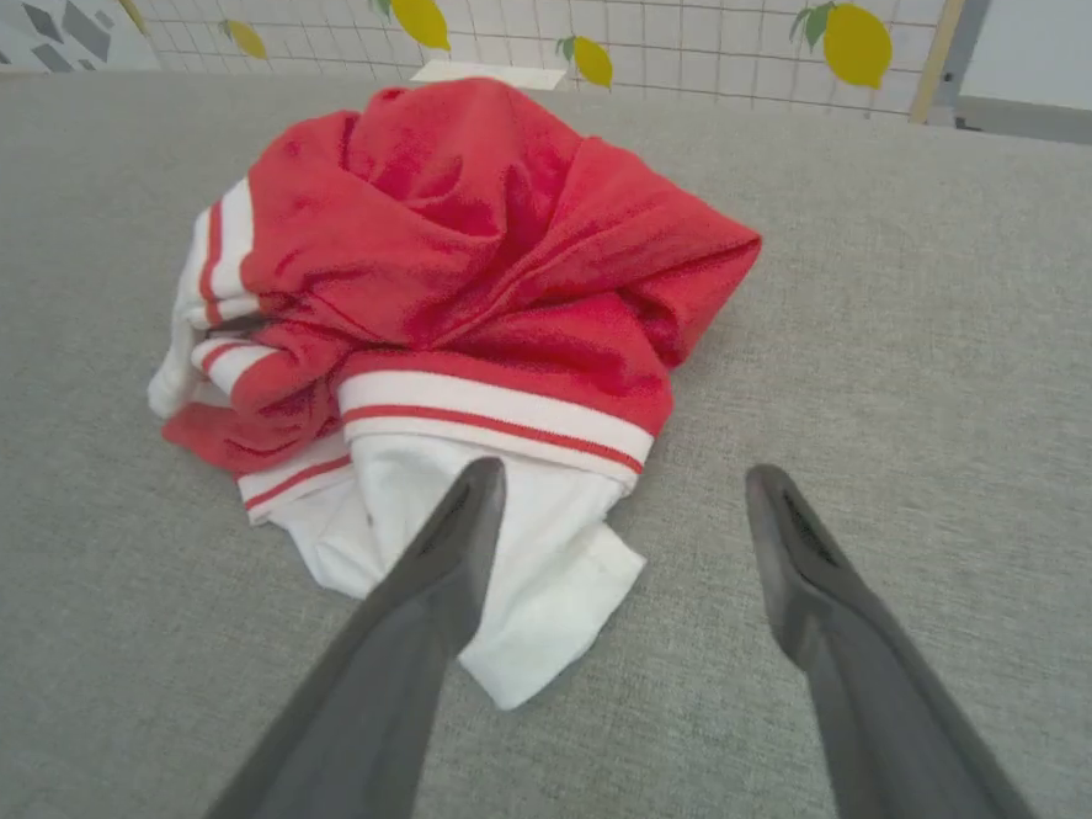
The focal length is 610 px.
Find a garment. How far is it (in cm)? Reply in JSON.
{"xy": [480, 254], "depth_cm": 15.2}
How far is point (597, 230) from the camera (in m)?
0.163
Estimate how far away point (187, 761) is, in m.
0.154
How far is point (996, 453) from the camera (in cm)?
18.5
